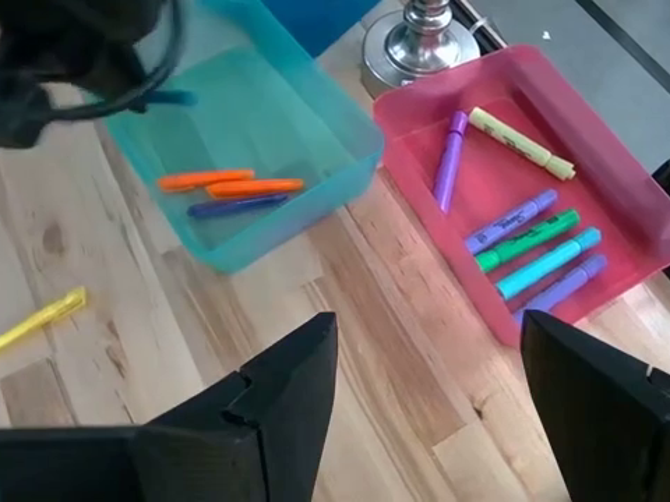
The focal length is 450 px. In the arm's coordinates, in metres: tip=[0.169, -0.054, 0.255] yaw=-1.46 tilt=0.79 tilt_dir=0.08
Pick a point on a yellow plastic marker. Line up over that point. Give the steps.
Yellow plastic marker: pixel (63, 307)
Where the gripper would land: (394, 417)
Error right in the picture ~ -0.271 m
Error up in the picture ~ 0.079 m
Picture right, in the arm's axes = (cos(yaw), sin(yaw)) = (cos(-1.46), sin(-1.46)) = (0.111, -0.994)
Picture up, in the arm's axes = (-sin(yaw), cos(yaw)) = (0.994, 0.111)
Move = error right * picture right + error up * picture up = -0.271 * (0.111, -0.994) + 0.079 * (0.994, 0.111) = (0.048, 0.278) m
Goal = tip + move = (0.169, -0.054) + (0.048, 0.278) = (0.217, 0.224) m
Length of the move = sqrt(0.048**2 + 0.278**2) = 0.282 m
Lined up before the move (within 0.02 m)? 0.282 >= 0.02, so no
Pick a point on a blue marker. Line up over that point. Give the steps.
Blue marker: pixel (528, 276)
Where the gripper would land: (394, 417)
Error right in the picture ~ 0.117 m
Error up in the picture ~ 0.116 m
Picture right, in the arm's axes = (cos(yaw), sin(yaw)) = (cos(-1.46), sin(-1.46)) = (0.111, -0.994)
Picture up, in the arm's axes = (-sin(yaw), cos(yaw)) = (0.994, 0.111)
Move = error right * picture right + error up * picture up = 0.117 * (0.111, -0.994) + 0.116 * (0.994, 0.111) = (0.128, -0.103) m
Goal = tip + move = (0.169, -0.054) + (0.128, -0.103) = (0.297, -0.157) m
Length of the move = sqrt(0.128**2 + (-0.103)**2) = 0.164 m
Lined up before the move (within 0.02 m)? 0.164 >= 0.02, so no
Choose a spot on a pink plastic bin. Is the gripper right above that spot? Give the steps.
Pink plastic bin: pixel (512, 84)
Where the gripper would land: (394, 417)
Error right in the picture ~ 0.123 m
Error up in the picture ~ 0.331 m
Picture right, in the arm's axes = (cos(yaw), sin(yaw)) = (cos(-1.46), sin(-1.46)) = (0.111, -0.994)
Picture up, in the arm's axes = (-sin(yaw), cos(yaw)) = (0.994, 0.111)
Move = error right * picture right + error up * picture up = 0.123 * (0.111, -0.994) + 0.331 * (0.994, 0.111) = (0.343, -0.086) m
Goal = tip + move = (0.169, -0.054) + (0.343, -0.086) = (0.512, -0.140) m
Length of the move = sqrt(0.343**2 + (-0.086)**2) = 0.354 m
Lined up (within 0.02 m)? 0.354 >= 0.02, so no
